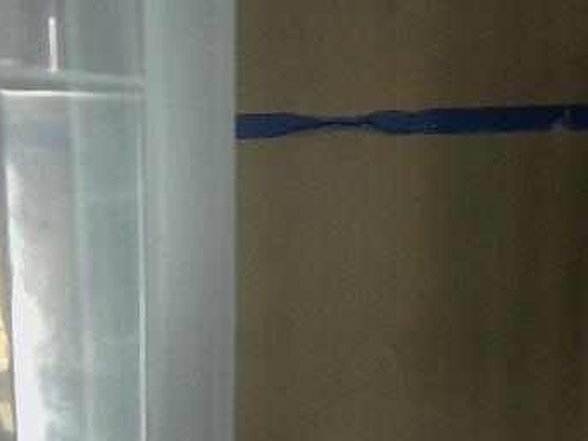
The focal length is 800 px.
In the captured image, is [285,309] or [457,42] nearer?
[457,42]

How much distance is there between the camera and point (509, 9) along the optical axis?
11.53 inches

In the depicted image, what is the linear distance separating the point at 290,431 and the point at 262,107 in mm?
137

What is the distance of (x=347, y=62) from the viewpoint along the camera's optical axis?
0.994 feet

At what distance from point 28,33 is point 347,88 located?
0.400 feet

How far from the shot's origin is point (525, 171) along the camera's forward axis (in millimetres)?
306

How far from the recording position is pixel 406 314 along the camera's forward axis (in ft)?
1.064

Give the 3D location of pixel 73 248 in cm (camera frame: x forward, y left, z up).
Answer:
(31.7, 8.6, -1.1)

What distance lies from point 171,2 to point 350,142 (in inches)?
3.40

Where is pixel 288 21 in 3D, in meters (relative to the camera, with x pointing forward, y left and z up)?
(0.301, 0.002, 0.076)

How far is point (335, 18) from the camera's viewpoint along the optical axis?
299 mm

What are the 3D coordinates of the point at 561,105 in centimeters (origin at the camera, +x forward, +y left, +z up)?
(29.9, -10.2, 4.4)

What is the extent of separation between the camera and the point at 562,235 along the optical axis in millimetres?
311

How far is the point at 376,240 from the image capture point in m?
0.318

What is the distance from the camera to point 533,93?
0.982ft

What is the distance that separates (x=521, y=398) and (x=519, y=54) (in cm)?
14.0

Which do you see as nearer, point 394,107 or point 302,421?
point 394,107

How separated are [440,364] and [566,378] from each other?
52mm

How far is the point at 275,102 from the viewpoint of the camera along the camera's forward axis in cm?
30.9

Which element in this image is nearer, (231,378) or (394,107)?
(394,107)

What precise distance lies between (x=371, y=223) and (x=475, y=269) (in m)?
0.046
